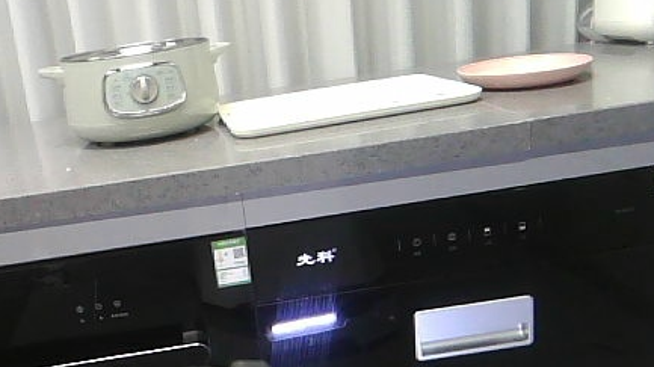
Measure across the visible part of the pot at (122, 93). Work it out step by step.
Physical size ≈ 23.0 cm
Opposite edges: (65, 104), (215, 77)
Apparent size = √((215 − 65)² + (104 − 77)²) = 152 px
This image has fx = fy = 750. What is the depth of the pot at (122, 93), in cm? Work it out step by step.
Depth = focal length × physical size / apparent size = 750 × 23.0 / 152 = 113.5 cm
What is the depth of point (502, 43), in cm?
155.9
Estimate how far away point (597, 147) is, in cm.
95.4
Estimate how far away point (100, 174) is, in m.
0.969
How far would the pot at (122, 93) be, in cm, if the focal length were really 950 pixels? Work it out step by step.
Depth = focal length × physical size / apparent size = 950 × 23.0 / 152 = 143.8 cm
